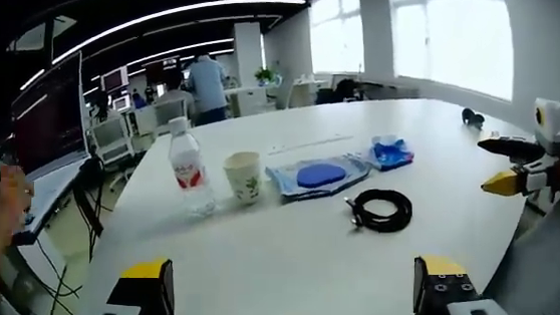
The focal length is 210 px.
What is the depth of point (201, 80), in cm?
232.7
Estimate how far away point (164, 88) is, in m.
2.720
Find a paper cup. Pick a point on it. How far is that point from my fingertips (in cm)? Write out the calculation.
Where the fingertips would meet: pixel (281, 254), depth ≈ 12.4 cm
Paper cup: pixel (242, 168), depth ≈ 34.4 cm
Ahead = object depth − fingertip depth = 34.4 − 12.4 = 22.0 cm
Right of the fingertips ≈ -6.8 cm
Down from the fingertips ≈ -5.7 cm
Distance = √(ahead² + right² + down²) = √(22.0² + (-6.8)² + (-5.7)²) = 23.7 cm
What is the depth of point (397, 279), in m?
0.212
